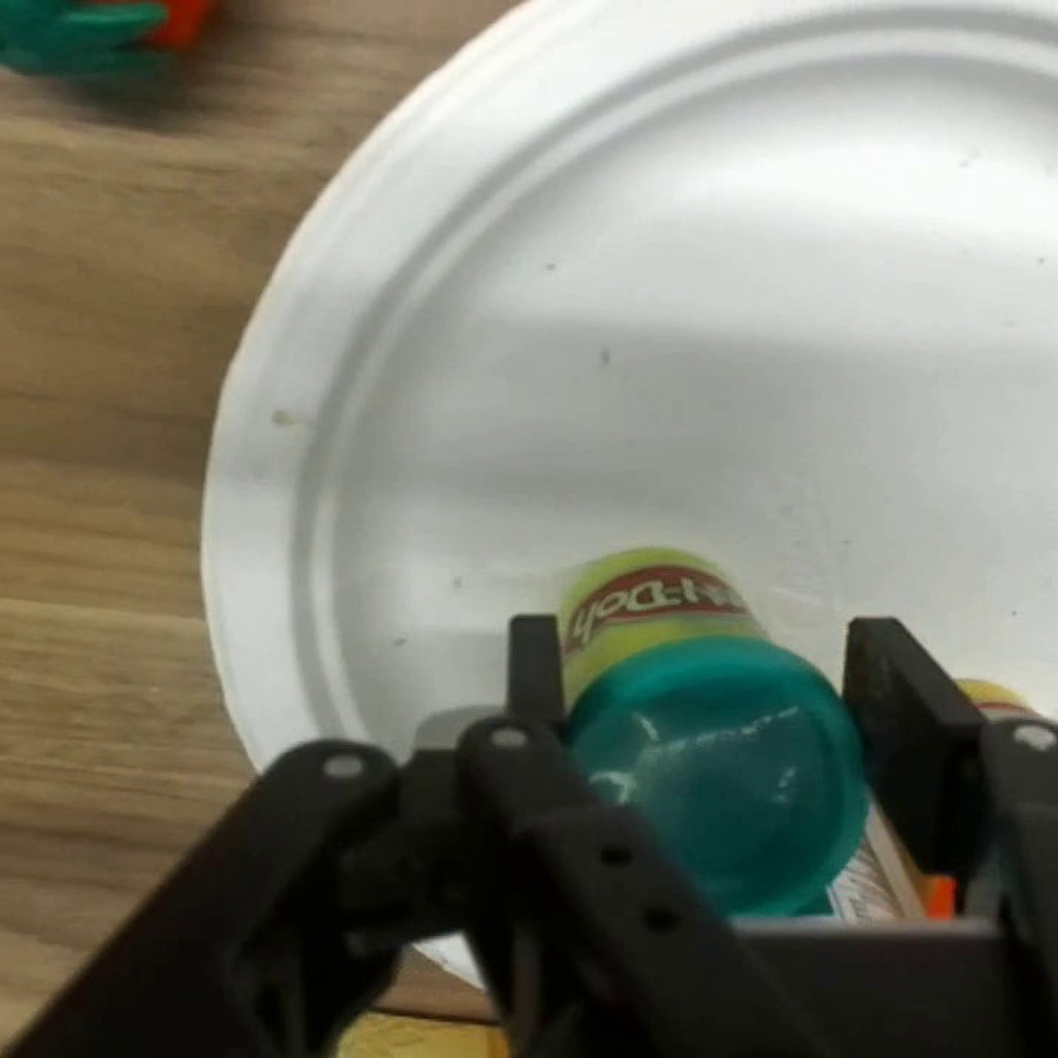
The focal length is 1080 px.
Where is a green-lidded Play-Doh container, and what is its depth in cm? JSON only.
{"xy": [722, 766], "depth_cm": 15.7}
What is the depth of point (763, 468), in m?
0.197
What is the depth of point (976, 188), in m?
0.174
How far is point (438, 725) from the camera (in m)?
0.206
